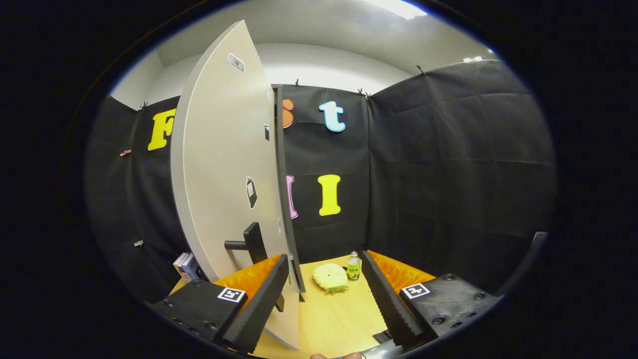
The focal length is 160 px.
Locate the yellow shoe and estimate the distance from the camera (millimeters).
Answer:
[330, 277], 656 millimeters

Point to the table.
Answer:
(339,318)

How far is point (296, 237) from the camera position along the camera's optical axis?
3.741ft

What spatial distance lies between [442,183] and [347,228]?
33.83 inches

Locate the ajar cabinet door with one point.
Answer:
[224, 164]

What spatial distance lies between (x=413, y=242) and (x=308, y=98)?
139.4 centimetres

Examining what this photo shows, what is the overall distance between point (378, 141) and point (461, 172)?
0.750m

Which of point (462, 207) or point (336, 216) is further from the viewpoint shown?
point (336, 216)

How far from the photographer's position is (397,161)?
1059 mm

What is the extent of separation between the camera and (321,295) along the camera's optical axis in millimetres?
585

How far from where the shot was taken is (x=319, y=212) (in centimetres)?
119.6

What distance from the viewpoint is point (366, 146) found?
1302 millimetres

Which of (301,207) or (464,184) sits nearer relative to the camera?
(464,184)

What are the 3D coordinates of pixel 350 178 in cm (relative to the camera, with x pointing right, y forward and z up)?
(20.9, 126.9, 6.6)

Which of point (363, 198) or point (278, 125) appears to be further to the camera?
point (363, 198)

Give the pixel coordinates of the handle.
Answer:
[249, 245]

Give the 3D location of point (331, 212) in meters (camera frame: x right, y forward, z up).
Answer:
(0.059, 1.236, -0.234)

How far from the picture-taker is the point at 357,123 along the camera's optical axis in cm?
124.5

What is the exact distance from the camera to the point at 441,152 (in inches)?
27.41

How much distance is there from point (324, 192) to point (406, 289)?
1.129 m

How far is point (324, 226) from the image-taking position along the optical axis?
1.226 meters
